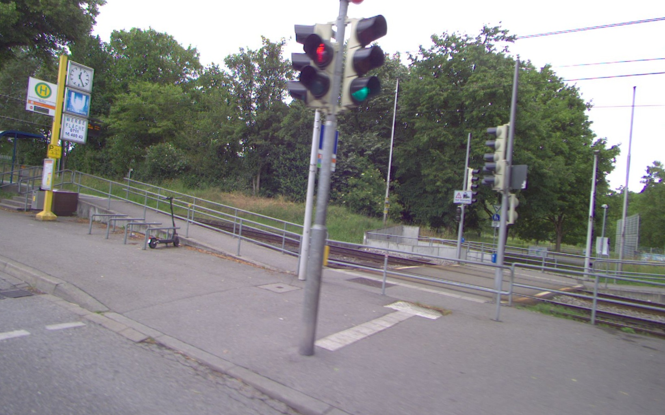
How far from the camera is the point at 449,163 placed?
22.7 meters

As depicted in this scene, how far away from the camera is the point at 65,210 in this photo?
1326cm

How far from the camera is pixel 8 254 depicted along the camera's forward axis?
6298mm

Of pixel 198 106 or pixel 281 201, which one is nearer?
pixel 281 201

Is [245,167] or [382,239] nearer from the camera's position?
[382,239]

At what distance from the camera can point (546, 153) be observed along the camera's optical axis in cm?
2320

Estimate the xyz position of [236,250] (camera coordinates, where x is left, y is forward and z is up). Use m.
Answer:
(2.63, 10.74, -1.11)

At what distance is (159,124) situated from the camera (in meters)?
32.0

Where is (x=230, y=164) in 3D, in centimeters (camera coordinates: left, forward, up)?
(749, 2906, 305)

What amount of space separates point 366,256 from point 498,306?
730 centimetres

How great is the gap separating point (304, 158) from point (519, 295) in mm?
15633

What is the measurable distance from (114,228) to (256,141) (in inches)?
579

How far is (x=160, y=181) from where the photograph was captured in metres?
30.9

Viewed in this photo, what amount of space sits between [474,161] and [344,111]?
19.0 m

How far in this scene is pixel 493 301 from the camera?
919 centimetres

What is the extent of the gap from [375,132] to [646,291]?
53.3 feet

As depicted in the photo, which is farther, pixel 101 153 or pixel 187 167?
pixel 101 153

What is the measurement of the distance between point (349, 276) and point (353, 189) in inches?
578

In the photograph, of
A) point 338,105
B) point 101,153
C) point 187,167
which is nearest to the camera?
point 338,105

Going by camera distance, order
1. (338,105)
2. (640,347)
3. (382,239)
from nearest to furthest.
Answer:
(338,105) < (640,347) < (382,239)

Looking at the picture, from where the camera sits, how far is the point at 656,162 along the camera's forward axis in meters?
58.6

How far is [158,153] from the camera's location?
30.2m

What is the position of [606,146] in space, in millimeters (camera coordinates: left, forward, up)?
(-18767, 28485, 4036)
